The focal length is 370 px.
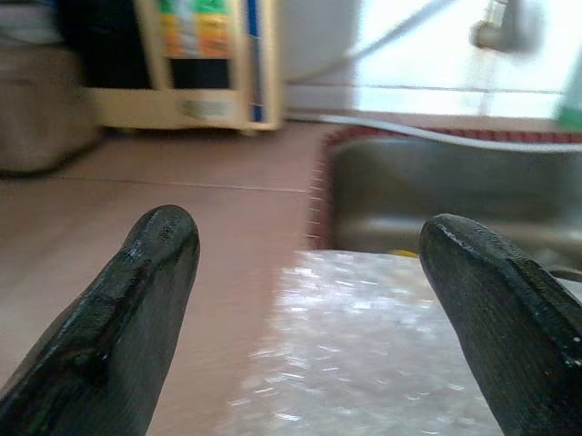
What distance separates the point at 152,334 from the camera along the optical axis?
0.070m

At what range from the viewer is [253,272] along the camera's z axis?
25.0cm

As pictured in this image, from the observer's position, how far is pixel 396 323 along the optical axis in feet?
0.564

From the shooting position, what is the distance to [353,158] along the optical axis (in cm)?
48.6

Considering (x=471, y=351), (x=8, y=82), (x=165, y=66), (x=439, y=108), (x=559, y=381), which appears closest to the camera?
(x=559, y=381)

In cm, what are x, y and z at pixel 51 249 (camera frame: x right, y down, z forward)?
(-17.6, 2.2, 26.7)

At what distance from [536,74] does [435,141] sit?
18.8cm

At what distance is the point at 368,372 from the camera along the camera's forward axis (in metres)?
0.150

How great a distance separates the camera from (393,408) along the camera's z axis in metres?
0.136

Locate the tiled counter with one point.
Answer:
[182,200]

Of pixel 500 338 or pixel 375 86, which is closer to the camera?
pixel 500 338

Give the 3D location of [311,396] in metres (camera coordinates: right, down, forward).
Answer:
(0.007, 0.068, 0.140)

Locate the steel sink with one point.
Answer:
[436,185]

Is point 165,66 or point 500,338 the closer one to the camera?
point 500,338

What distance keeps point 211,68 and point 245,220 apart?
184 mm

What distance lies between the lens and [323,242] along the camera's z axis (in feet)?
0.945

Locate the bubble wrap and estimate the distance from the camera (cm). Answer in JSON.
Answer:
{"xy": [364, 354], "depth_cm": 15.9}

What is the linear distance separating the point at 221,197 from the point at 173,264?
26.1 centimetres

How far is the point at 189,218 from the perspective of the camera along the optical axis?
9.5 cm

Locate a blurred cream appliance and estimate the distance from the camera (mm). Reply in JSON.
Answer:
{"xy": [195, 54], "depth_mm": 376}

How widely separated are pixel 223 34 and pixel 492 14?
357mm
